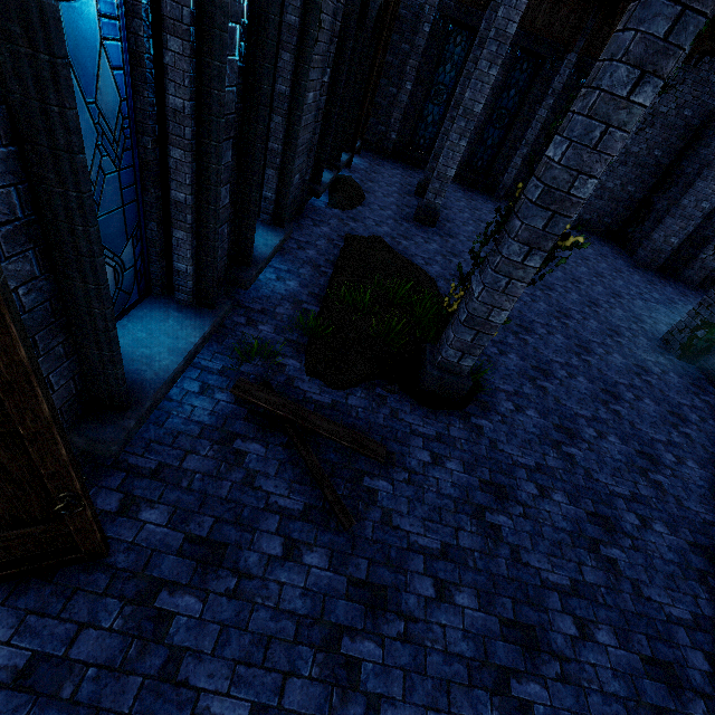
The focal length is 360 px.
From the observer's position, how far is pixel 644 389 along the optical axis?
299 inches

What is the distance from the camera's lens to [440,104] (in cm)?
1628

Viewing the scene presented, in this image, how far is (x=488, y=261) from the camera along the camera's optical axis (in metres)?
4.36

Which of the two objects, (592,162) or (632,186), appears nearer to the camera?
(592,162)

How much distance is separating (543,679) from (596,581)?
1.37 metres

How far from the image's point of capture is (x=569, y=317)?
930 centimetres

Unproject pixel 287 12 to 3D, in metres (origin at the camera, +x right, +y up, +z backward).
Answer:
(-0.94, 4.65, -4.82)

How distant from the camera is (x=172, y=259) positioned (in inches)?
158

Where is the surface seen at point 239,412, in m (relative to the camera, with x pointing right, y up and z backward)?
(-1.40, -0.66, -4.24)

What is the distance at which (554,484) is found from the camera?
4.86 m

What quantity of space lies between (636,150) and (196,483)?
848 inches

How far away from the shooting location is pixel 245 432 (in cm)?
407

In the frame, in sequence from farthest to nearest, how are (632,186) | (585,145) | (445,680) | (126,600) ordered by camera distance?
(632,186), (585,145), (445,680), (126,600)

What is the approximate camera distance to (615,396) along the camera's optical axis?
7047 millimetres

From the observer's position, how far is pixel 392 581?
11.0ft

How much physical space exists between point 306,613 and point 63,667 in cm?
165

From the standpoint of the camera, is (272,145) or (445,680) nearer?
(445,680)

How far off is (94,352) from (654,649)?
586 cm

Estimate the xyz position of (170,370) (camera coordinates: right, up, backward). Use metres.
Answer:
(-1.91, -0.13, -3.65)

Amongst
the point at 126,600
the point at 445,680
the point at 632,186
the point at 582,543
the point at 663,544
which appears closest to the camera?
the point at 126,600

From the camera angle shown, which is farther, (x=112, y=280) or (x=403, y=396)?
(x=403, y=396)

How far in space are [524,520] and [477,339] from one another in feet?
7.49

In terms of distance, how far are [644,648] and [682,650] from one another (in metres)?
0.48
